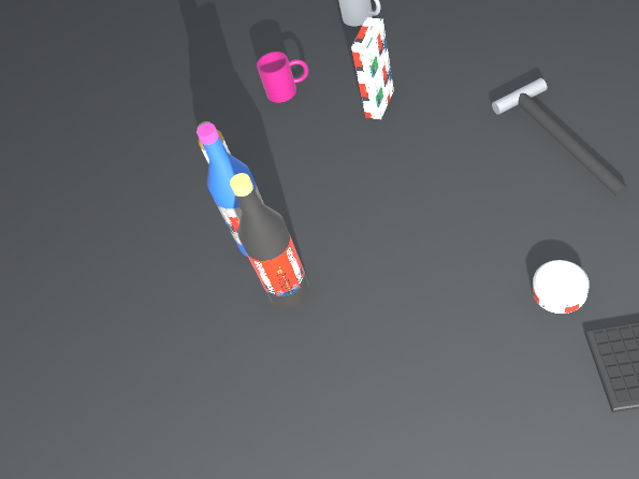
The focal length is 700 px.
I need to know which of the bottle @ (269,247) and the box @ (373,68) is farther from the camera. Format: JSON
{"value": "box"}
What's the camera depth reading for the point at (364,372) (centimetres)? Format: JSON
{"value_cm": 112}
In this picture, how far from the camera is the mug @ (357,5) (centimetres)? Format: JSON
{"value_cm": 159}
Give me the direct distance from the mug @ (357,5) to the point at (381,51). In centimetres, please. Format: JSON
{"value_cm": 28}
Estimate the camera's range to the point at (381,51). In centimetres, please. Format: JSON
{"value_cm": 137}
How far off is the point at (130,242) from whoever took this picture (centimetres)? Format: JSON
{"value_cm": 139}
